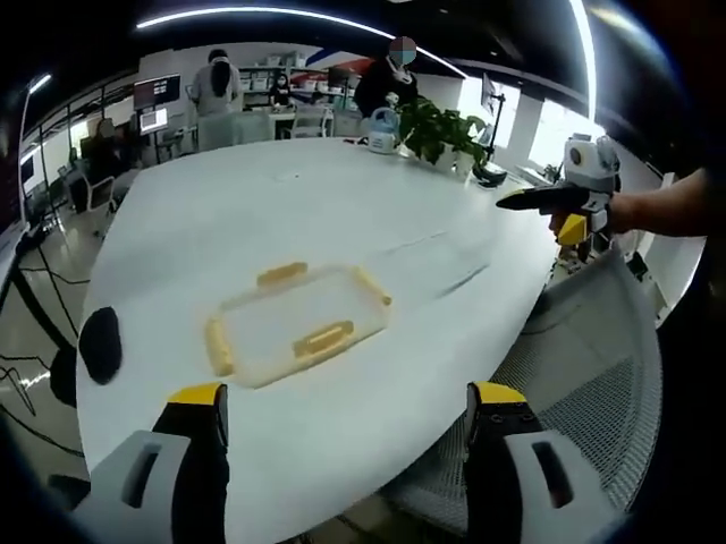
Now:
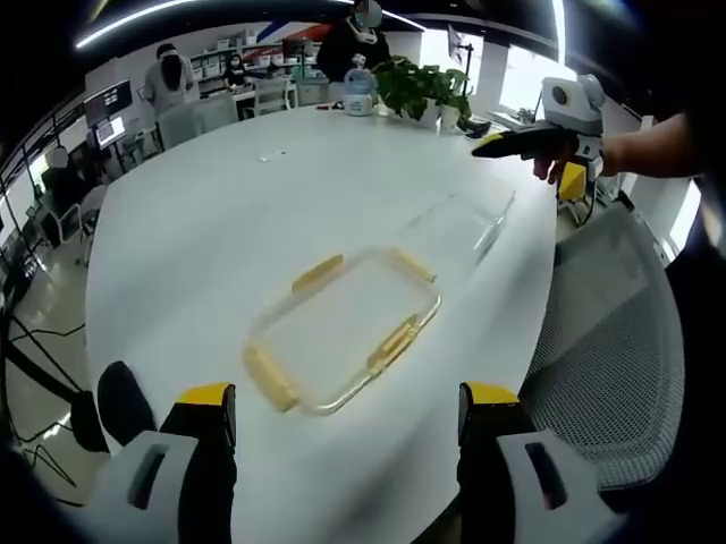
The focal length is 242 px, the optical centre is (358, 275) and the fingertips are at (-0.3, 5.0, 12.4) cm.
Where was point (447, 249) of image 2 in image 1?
[414, 280]
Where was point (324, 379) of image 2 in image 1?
[261, 358]
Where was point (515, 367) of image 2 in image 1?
[448, 389]
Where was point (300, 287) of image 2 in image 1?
[263, 283]
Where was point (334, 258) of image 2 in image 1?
[295, 264]
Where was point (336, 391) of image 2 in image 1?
[267, 370]
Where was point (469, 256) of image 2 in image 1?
[433, 289]
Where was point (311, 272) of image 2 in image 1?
[274, 271]
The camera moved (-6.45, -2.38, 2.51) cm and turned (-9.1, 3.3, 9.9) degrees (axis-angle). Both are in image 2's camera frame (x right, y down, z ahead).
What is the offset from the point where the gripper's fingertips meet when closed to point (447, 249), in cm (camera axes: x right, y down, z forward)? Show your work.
In image 1: (414, 280)
Lens distortion: too large to triangulate
Depth ~ 30.1 cm
Right of the camera ~ 11.7 cm
Down from the camera ~ -3.3 cm
Offset = (right, down, depth) - fingertips = (11.7, -3.3, 30.1) - (-0.3, 5.0, 12.4) = (12.0, -8.3, 17.7) cm
Is that point where the fingertips would close? no
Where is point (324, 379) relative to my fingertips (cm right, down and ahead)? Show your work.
In image 1: (261, 358)
Lens distortion: too large to triangulate
Depth ~ 18.5 cm
Right of the camera ~ -2.8 cm
Down from the camera ~ 8.6 cm
Offset = (right, down, depth) - fingertips = (-2.8, 8.6, 18.5) - (-0.3, 5.0, 12.4) = (-2.5, 3.6, 6.1) cm
Is that point where the fingertips would close? no
